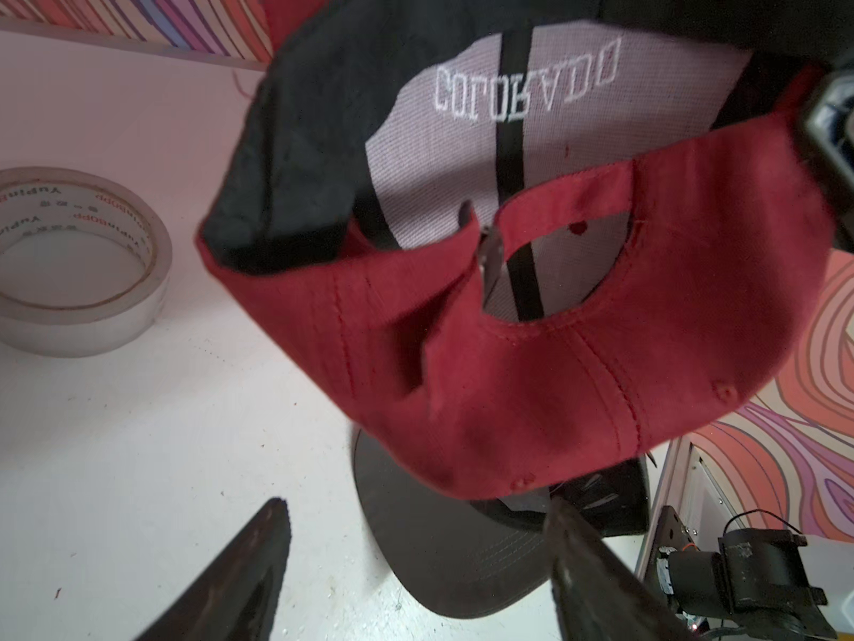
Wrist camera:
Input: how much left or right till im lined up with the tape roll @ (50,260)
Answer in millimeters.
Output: left by 233
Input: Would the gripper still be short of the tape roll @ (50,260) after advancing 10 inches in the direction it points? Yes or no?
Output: No
